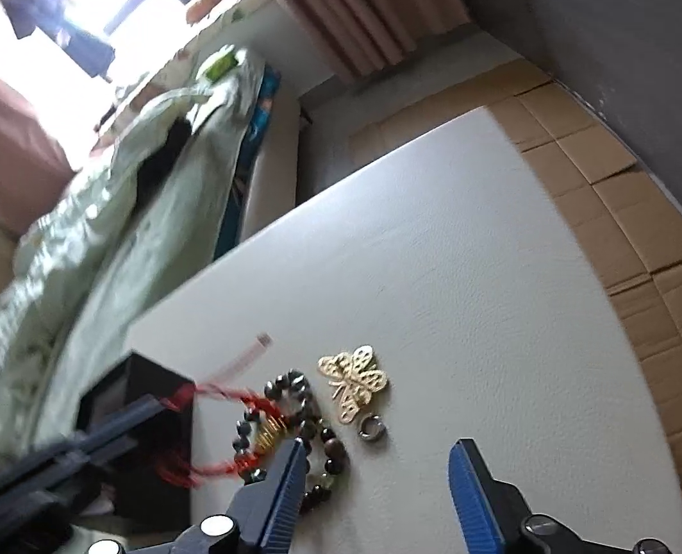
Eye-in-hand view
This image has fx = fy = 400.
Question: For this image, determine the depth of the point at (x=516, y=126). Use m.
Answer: Approx. 0.897 m.

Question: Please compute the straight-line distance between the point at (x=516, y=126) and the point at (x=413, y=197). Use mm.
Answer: Approx. 841 mm.

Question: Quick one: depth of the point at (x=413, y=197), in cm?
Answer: Approx. 24.3 cm.

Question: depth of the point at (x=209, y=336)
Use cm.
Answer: Approx. 29.9 cm.

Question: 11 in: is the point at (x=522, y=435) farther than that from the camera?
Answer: Nope.

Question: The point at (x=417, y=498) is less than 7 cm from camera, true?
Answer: Nope.

